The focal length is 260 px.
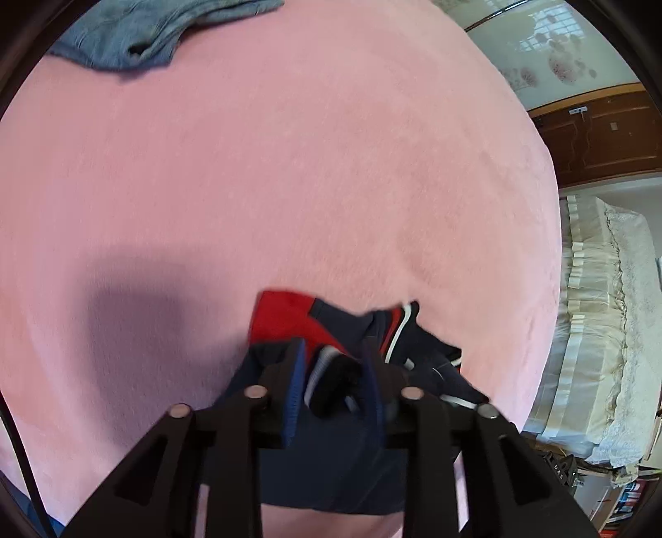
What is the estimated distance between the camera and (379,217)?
214 millimetres

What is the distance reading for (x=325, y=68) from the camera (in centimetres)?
19.9

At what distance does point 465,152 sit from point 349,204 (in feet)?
0.835

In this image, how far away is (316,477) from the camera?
168mm

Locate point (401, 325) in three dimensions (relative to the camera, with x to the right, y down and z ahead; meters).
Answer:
(0.061, 0.039, 0.212)

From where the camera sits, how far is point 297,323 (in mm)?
165

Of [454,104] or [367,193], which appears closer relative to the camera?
[367,193]

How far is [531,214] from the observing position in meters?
0.452

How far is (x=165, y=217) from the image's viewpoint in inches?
5.28

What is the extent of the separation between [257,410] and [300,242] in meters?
0.130

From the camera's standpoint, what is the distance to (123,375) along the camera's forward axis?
0.373 ft

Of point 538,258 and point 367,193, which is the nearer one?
point 367,193

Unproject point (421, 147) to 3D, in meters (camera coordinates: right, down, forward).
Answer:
(0.106, -0.155, 0.254)

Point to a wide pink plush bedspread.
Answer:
(289, 165)

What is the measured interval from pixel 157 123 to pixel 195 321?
0.147 m

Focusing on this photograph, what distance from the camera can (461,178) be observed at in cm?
29.1

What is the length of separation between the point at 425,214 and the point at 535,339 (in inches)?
17.49

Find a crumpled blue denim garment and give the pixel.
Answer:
(157, 32)

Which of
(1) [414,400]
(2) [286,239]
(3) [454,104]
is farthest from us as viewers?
(3) [454,104]
